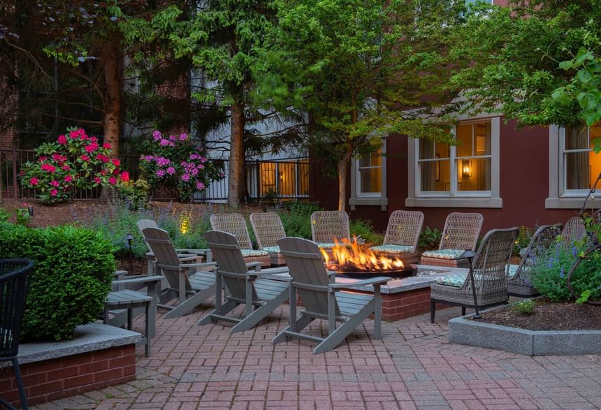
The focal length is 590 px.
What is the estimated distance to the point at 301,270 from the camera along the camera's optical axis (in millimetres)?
5684

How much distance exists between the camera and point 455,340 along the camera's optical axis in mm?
5656

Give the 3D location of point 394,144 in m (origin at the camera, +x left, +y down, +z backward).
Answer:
(-2.32, -1.50, -14.65)

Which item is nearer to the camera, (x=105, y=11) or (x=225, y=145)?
(x=105, y=11)

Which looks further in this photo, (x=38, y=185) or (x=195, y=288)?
(x=38, y=185)

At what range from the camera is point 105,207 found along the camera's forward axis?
1197cm

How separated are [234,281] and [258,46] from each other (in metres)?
6.36

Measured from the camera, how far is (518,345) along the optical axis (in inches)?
205

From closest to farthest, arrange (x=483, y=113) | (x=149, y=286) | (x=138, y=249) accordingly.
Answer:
(x=149, y=286) → (x=138, y=249) → (x=483, y=113)

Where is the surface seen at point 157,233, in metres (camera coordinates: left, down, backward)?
(1.70, 0.34, -7.03)

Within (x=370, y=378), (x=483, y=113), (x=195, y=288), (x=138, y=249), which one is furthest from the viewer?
(x=483, y=113)

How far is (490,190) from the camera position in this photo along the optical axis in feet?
41.2

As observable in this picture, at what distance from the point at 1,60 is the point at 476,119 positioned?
1011 cm

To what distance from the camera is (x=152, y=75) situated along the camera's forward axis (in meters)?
14.5

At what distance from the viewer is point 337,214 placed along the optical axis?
11.5m

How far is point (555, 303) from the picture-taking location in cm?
609

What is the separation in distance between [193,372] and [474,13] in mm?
8384

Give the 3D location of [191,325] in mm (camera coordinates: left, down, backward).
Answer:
(1236, 1367, -6699)

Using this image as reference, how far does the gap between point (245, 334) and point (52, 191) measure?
280 inches

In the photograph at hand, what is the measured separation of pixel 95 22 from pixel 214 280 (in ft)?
21.4

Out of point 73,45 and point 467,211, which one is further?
point 467,211

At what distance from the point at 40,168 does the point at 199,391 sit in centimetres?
886

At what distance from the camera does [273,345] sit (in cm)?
572
